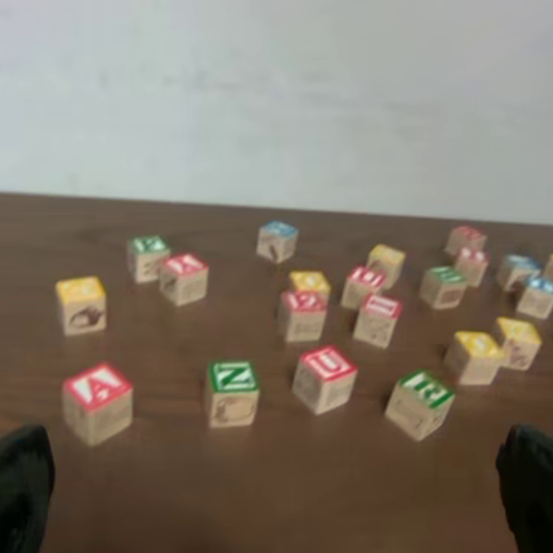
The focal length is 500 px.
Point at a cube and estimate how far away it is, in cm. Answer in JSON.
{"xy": [420, 401], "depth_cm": 32.6}
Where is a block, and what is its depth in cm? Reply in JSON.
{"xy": [96, 394], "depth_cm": 28.7}
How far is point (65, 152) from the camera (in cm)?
56.2
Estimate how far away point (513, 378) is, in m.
0.409
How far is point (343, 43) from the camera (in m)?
0.559
